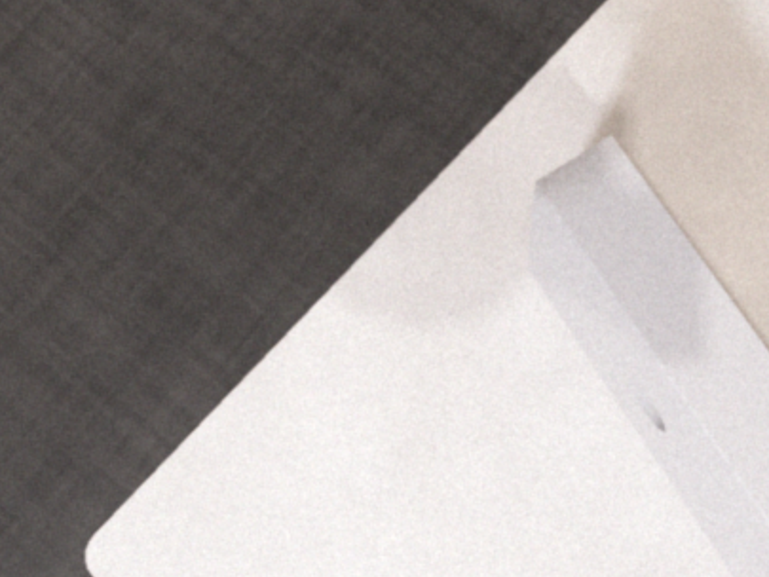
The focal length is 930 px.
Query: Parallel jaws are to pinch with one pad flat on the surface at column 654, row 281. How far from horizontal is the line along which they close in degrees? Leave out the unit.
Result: 90
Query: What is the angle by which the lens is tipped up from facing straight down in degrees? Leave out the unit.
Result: 15
